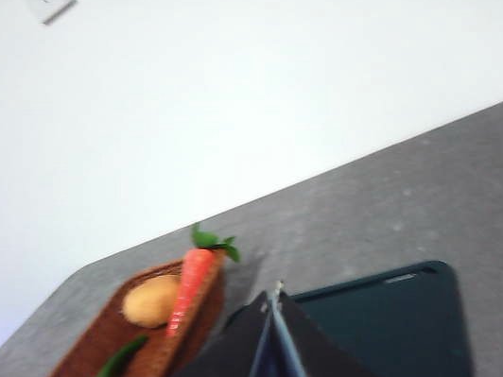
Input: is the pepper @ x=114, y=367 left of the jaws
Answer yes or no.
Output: Yes
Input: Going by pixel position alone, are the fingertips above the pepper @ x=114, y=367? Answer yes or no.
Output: Yes.
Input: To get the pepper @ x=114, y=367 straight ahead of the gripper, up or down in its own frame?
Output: The gripper should go down.
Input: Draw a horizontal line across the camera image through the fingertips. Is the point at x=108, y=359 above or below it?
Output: The point at x=108, y=359 appears below the fingertips in the camera image.
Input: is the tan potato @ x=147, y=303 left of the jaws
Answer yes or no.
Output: Yes
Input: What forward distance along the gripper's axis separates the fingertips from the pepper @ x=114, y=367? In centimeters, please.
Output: About 28.1 cm, forward only.
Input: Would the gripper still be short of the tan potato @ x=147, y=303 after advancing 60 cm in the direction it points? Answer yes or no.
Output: No
